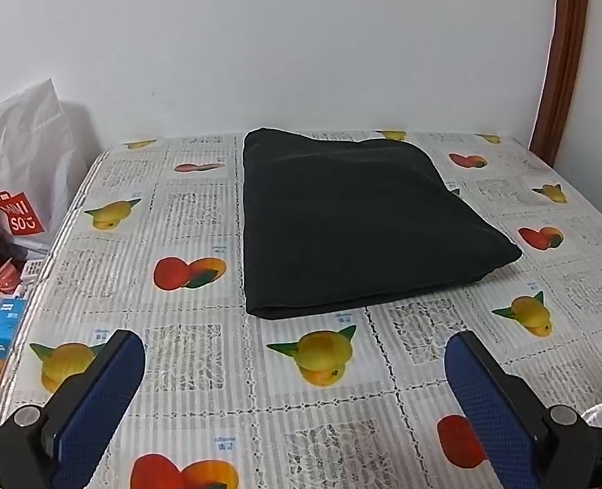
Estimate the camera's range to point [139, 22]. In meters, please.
0.554 m

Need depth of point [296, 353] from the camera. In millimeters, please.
344 mm

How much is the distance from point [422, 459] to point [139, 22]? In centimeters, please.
73.1 cm

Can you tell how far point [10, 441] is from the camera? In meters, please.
0.056 m

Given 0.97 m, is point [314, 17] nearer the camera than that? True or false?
True

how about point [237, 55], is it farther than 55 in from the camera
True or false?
False

